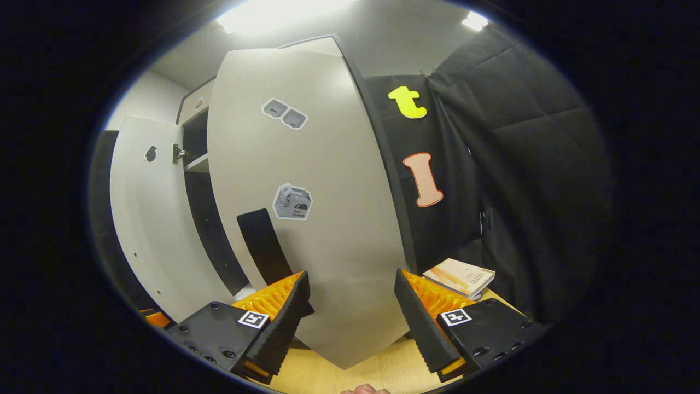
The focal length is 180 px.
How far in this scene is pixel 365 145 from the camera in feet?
0.871

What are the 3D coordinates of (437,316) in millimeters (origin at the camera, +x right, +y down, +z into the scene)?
(47, 70, 66)

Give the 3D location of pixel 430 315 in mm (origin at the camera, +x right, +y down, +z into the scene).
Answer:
(45, 73, 70)

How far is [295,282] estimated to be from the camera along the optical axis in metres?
0.122

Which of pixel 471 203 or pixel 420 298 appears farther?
pixel 471 203

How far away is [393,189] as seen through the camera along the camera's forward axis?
280mm

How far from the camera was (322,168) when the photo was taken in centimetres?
25.6

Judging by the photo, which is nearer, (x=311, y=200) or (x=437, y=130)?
(x=311, y=200)

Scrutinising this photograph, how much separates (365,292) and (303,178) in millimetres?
254

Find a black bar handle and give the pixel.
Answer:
(265, 247)

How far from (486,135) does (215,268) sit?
1192 mm

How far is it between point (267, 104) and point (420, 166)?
76.1 cm

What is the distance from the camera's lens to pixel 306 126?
0.247m

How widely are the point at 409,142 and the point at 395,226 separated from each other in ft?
2.267

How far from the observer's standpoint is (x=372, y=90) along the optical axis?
31.89 inches

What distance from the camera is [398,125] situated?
2.651 feet

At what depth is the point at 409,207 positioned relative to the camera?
2.632 feet

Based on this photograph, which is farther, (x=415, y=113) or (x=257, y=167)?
(x=415, y=113)
